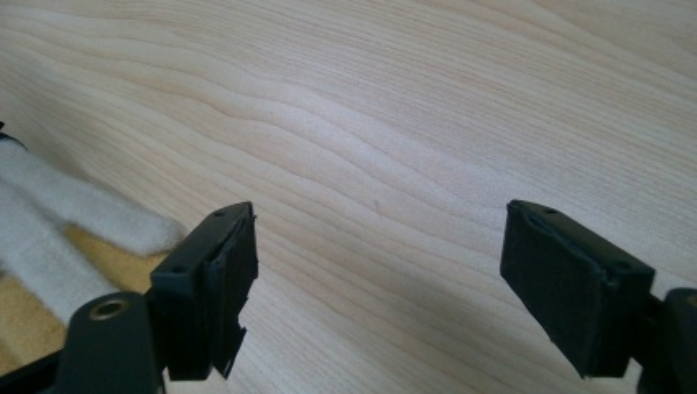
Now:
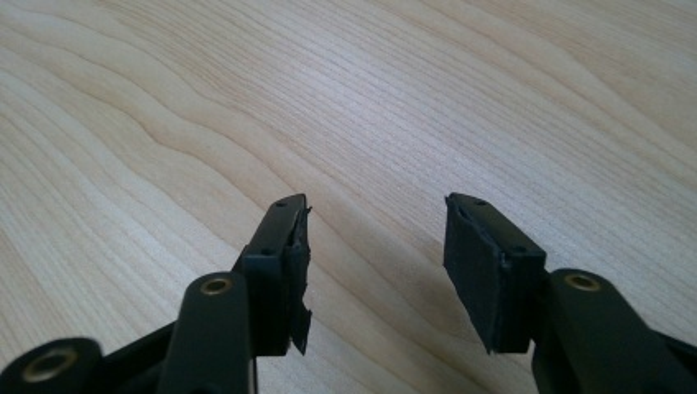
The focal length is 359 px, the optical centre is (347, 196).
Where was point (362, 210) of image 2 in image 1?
[403, 136]
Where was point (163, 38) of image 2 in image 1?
[215, 40]
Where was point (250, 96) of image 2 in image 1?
[297, 70]
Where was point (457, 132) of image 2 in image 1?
[464, 70]
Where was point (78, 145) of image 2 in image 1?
[162, 129]
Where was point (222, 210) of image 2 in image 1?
[294, 155]
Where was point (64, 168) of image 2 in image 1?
[156, 147]
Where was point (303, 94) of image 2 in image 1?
[339, 63]
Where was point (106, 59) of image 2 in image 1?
[170, 63]
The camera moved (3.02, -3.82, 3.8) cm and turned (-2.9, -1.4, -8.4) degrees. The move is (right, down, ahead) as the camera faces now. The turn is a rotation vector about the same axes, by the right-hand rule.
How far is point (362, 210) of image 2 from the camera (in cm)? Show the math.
Match in image 1: (403, 136)
Lens distortion: small
With the camera's turn undone = (403, 136) rotated by (2.9, 1.4, 8.4) degrees = (422, 127)
Disparity in y = 127 − 210 = -83 px
Pixels from centre = 127 − 196 = -69 px
Depth = (focal length × move down − pixels from centre × move ahead) ÷ disparity = (359 × (-3.82) − (-69) × 3.8) ÷ (-83) = (-1371.38 − (-262.2)) ÷ (-83) = -1109.18 ÷ (-83) = 13.4 cm
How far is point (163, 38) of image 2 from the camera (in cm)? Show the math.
Match in image 1: (215, 40)
Lens distortion: small
With the camera's turn undone = (215, 40) rotated by (2.9, 1.4, 8.4) degrees = (248, 2)
Disparity in x = 248 − 163 = 85 px
Pixels from centre = 248 − 347 = -99 px
Depth = (focal length × move right − pixels from centre × move ahead) ÷ disparity = (359 × 3.02 − (-99) × 3.8) ÷ 85 = (1084.18 − (-376.2)) ÷ 85 = 1460.38 ÷ 85 = 17.2 cm
